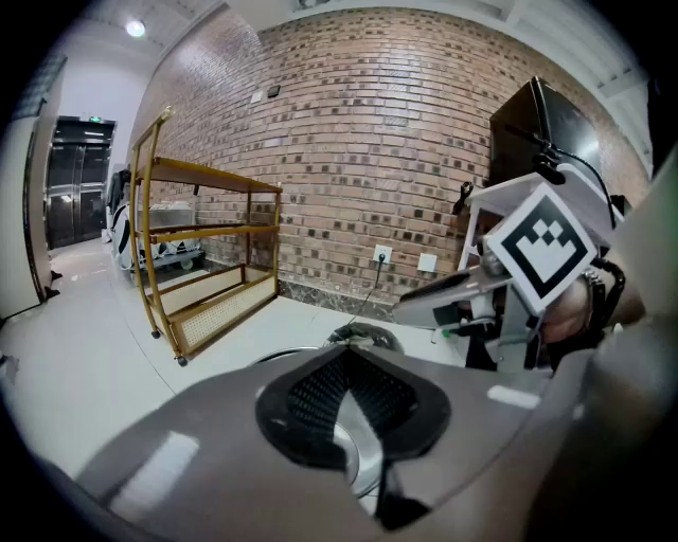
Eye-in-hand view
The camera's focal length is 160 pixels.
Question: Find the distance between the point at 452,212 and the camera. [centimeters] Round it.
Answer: It's 69 centimeters away.

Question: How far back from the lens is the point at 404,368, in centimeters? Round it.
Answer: Its depth is about 7 centimeters.

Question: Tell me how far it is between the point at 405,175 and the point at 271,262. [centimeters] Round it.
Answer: They're about 95 centimeters apart.

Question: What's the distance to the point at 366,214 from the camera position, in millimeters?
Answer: The depth is 812 millimeters.

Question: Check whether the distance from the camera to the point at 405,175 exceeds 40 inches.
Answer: No

